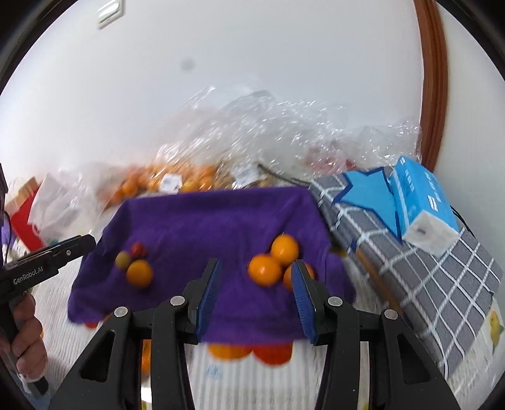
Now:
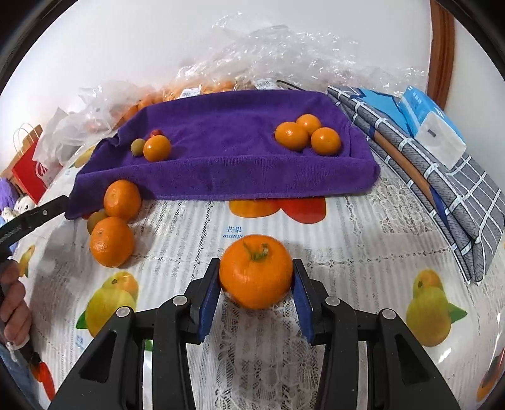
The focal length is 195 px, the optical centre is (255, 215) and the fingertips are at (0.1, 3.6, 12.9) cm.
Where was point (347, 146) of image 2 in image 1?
[321, 280]
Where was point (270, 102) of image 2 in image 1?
[249, 203]
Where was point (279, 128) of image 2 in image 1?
[252, 263]
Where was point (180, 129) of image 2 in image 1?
[161, 238]
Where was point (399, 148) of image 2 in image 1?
[379, 273]
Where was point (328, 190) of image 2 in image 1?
[297, 331]
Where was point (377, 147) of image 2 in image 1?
[357, 261]
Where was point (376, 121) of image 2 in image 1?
[358, 238]
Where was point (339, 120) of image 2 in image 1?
[318, 239]
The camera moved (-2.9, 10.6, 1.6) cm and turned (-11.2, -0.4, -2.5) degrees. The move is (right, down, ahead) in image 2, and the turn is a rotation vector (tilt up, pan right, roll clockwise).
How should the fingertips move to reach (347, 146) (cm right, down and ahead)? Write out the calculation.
Same point in image 1: (321, 280)
Lens distortion: too large to triangulate
Estimated depth ≈ 18.1 cm
Right of the camera ≈ 9.6 cm
Down from the camera ≈ -7.2 cm
Offset = (right, down, depth) - fingertips = (9.6, -7.2, 18.1) - (0.1, 3.6, 12.9) = (9.5, -10.8, 5.2) cm
Between the fingers? no
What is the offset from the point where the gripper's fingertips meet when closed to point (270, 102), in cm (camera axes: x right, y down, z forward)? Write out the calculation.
Same point in image 1: (249, 203)
Lens distortion: too large to triangulate
Estimated depth ≈ 27.4 cm
Right of the camera ≈ 2.3 cm
Down from the camera ≈ -18.0 cm
Offset = (right, down, depth) - fingertips = (2.3, -18.0, 27.4) - (0.1, 3.6, 12.9) = (2.2, -21.6, 14.5) cm
Between the fingers? no
